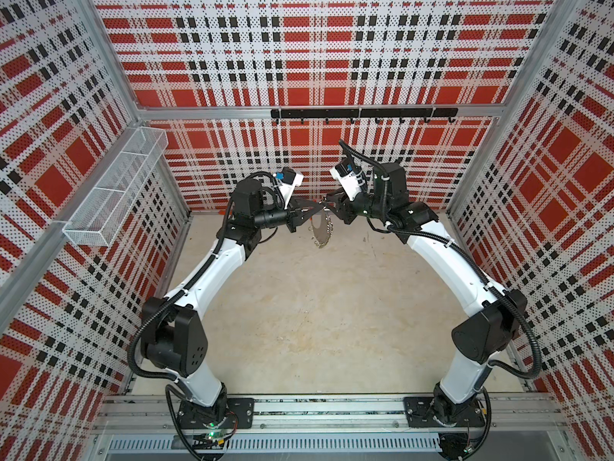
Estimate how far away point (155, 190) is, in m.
1.07
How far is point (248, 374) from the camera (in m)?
0.82
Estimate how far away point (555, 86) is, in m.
0.76
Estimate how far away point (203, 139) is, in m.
1.02
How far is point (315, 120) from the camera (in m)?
0.97
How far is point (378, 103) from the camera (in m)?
0.92
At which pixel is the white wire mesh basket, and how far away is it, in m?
(97, 222), 0.698 m
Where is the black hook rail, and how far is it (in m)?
(427, 113), 0.904 m
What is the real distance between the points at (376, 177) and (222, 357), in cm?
68.7
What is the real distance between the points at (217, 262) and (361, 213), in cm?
34.6
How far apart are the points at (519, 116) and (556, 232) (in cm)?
39.7
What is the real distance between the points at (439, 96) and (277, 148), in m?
0.57
